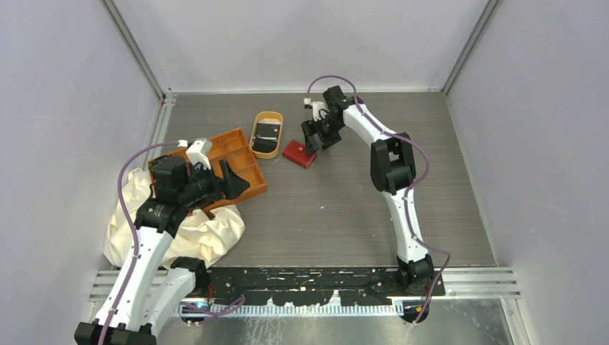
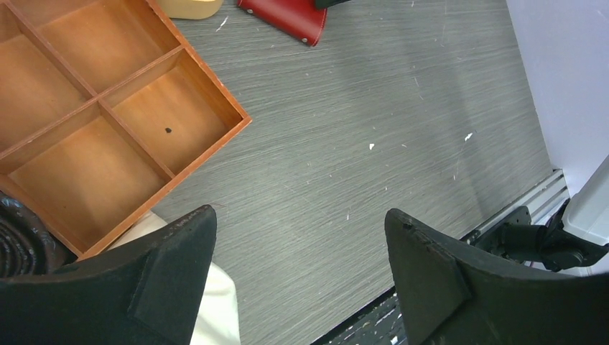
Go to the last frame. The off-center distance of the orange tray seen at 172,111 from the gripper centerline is 126 mm to the left.
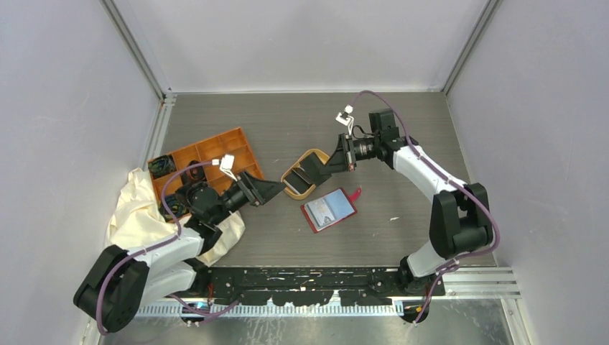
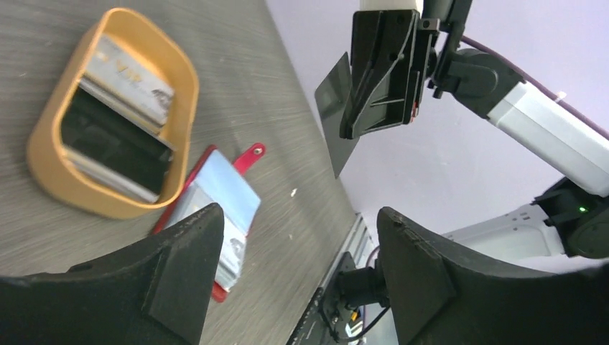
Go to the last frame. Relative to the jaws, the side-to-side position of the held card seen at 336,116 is 30 mm to the right.
